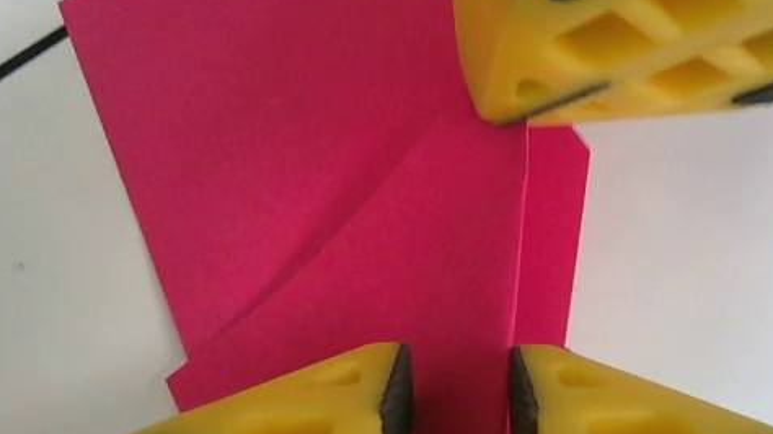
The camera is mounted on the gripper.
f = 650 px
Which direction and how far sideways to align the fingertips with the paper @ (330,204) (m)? left by 0.028 m
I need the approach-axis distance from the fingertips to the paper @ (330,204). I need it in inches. about 1.9 in
